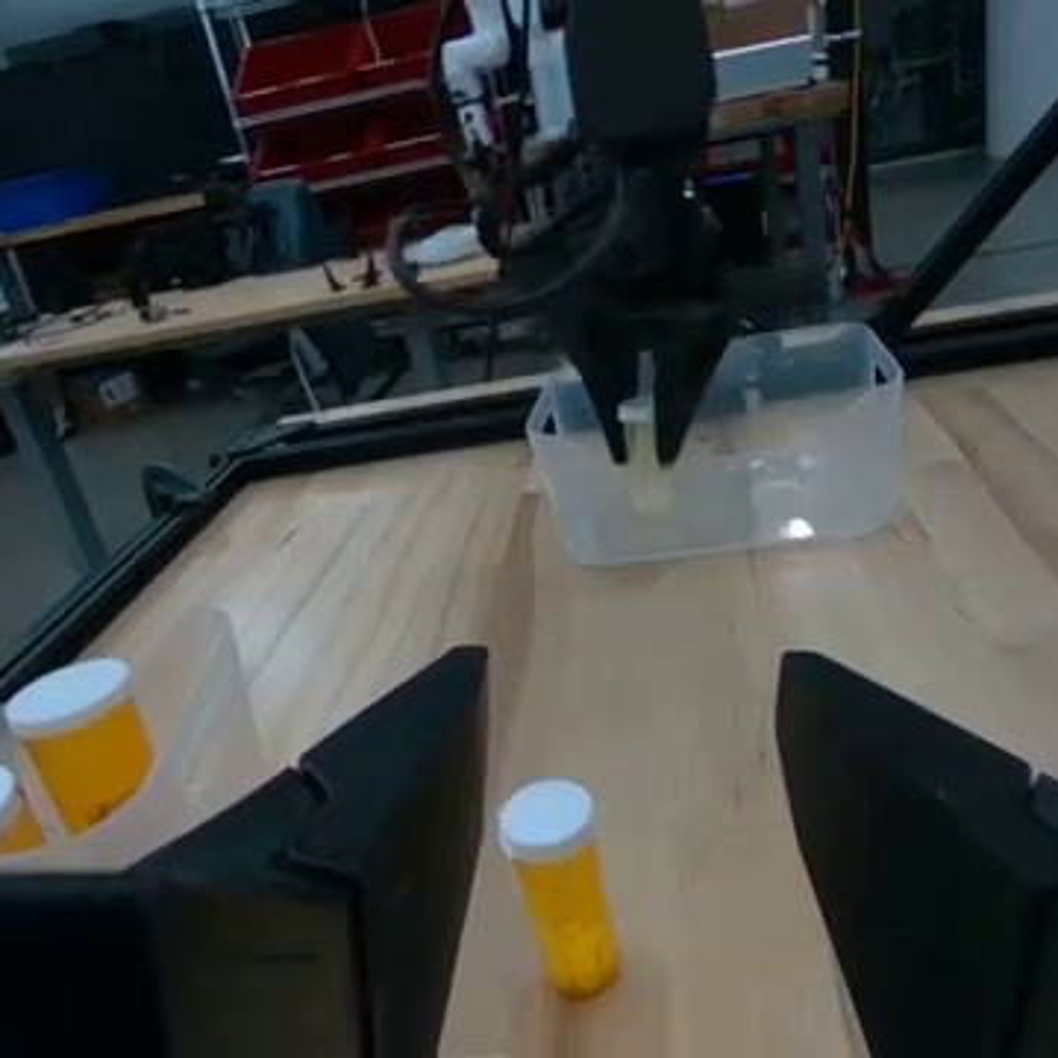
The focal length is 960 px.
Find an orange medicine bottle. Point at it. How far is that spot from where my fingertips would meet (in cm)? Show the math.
Where the fingertips would meet: pixel (654, 704), depth ≈ 11.0 cm
Orange medicine bottle: pixel (548, 839), depth ≈ 25.5 cm
Ahead = object depth - fingertip depth = 25.5 - 11.0 = 14.5 cm
Right of the fingertips ≈ -1.5 cm
Down from the fingertips ≈ 6.2 cm
Straight-line distance = sqrt(ahead^2 + right^2 + down^2) = sqrt(14.5^2 + (-1.5)^2 + 6.2^2) = 15.8 cm
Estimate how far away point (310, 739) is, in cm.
42.9
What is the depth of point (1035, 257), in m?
3.303
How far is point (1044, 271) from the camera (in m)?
3.128
